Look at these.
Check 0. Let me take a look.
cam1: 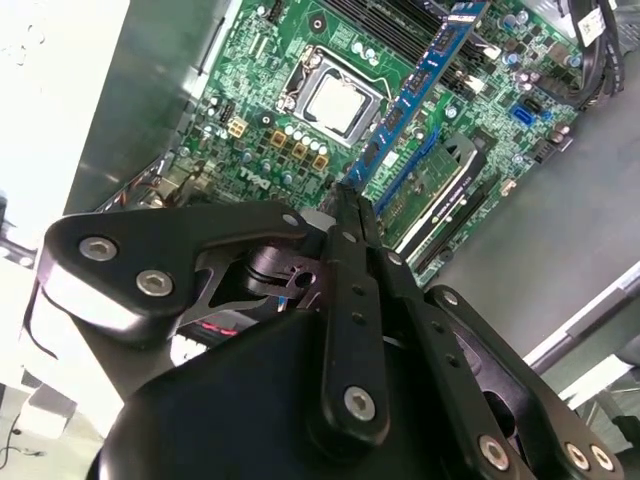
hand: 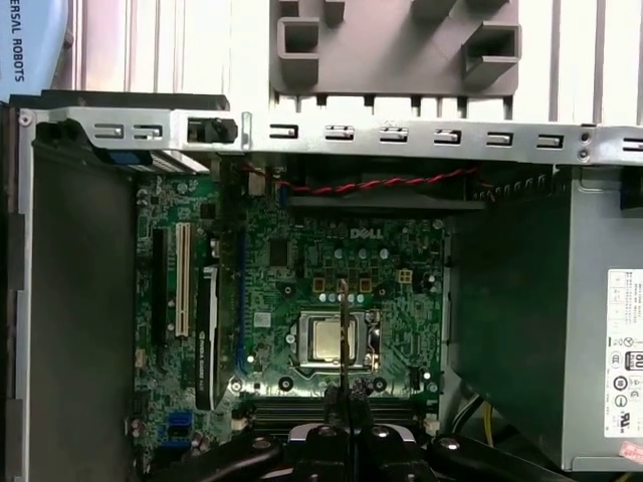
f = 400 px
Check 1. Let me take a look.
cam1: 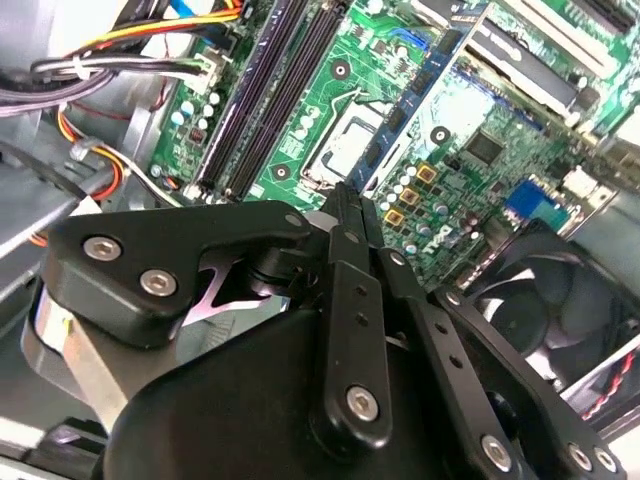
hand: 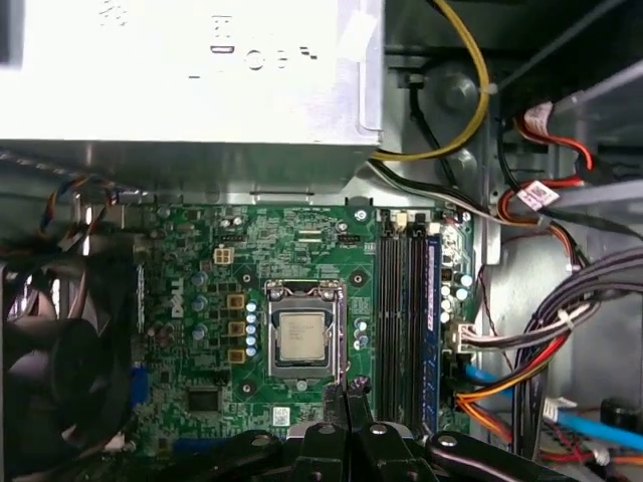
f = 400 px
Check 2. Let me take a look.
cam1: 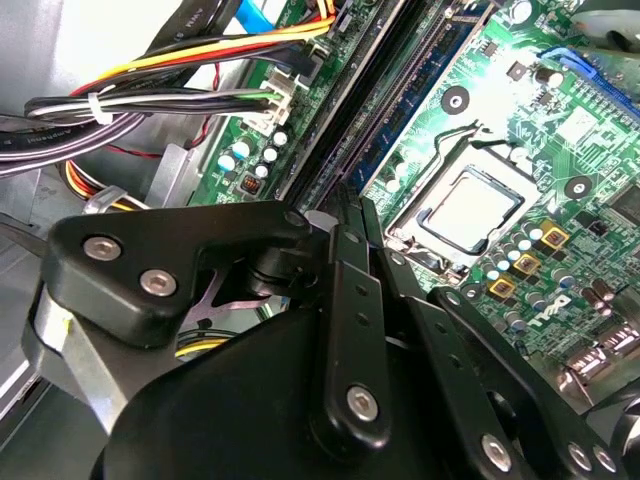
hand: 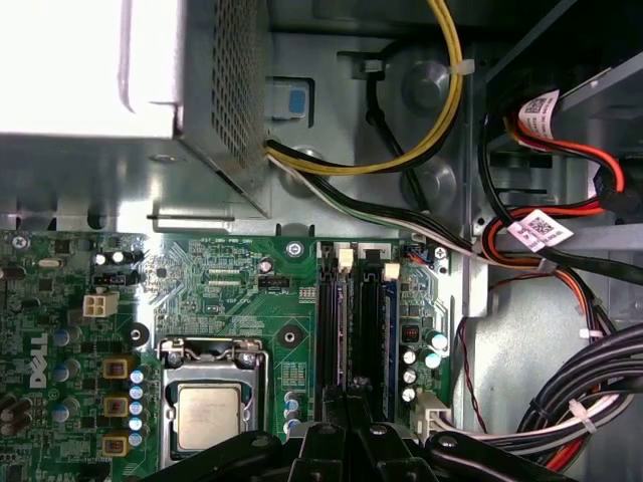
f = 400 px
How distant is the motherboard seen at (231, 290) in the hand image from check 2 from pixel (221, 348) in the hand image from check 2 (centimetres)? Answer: ~2.9 centimetres
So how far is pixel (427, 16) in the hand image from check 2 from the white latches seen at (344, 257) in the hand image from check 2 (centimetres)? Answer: ~12.2 centimetres
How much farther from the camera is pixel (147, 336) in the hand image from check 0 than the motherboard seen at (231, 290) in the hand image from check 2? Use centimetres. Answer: 11.4 centimetres
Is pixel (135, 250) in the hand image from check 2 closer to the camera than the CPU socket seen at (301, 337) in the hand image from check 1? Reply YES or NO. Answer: YES
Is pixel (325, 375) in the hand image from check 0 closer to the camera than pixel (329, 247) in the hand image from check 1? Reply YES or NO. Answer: NO
